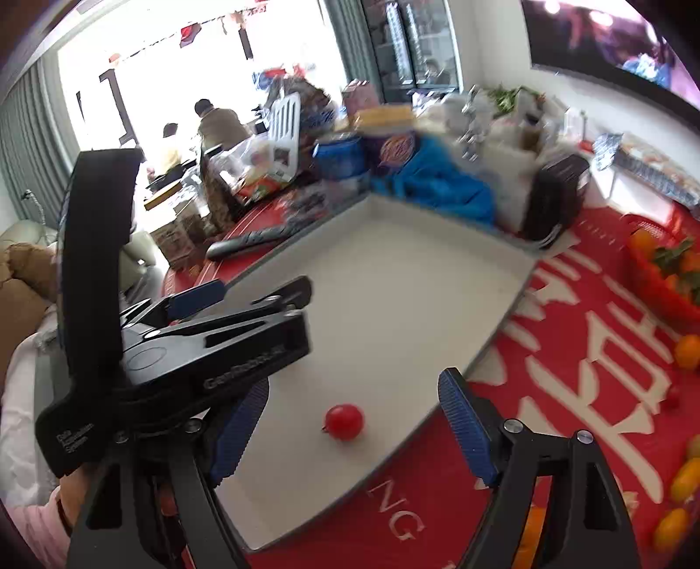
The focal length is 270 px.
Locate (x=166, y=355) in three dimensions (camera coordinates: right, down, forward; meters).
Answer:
(-0.065, 0.020, 0.077)

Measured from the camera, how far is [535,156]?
7.82 inches

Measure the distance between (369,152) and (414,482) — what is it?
33.2cm

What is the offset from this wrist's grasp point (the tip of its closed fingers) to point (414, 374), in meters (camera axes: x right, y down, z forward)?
(0.042, 0.015, 0.048)

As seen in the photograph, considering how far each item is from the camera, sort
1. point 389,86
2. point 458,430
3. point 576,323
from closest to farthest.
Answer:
1. point 458,430
2. point 576,323
3. point 389,86

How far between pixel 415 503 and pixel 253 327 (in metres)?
0.13

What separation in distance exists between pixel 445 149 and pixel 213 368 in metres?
0.32

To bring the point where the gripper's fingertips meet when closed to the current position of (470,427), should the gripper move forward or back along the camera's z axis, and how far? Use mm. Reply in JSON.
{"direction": "back", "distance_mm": 50}

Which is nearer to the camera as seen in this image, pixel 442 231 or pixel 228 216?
pixel 442 231

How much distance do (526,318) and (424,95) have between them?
1.96 meters

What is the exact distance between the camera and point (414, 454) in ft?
0.47

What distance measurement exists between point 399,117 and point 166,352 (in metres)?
0.31

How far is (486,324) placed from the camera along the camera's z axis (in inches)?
7.56

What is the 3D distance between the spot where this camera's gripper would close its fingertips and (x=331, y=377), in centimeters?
6.4

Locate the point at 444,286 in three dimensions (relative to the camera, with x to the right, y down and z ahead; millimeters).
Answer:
(80, -11, 226)

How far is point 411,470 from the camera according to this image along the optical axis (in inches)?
5.34

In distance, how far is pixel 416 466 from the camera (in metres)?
0.14

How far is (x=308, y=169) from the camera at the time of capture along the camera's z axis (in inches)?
18.02

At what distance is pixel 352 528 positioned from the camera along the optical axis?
0.12 meters

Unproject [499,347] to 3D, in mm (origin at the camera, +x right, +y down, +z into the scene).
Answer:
(110, 36, 179)

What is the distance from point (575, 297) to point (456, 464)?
18.6cm

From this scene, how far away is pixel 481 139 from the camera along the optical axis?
0.734 feet

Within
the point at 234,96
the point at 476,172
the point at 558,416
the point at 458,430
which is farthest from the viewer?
the point at 234,96

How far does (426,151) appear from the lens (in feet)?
0.92

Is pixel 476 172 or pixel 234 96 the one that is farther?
pixel 234 96

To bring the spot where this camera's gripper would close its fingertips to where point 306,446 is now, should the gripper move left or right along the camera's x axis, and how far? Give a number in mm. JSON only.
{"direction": "left", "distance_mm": 31}
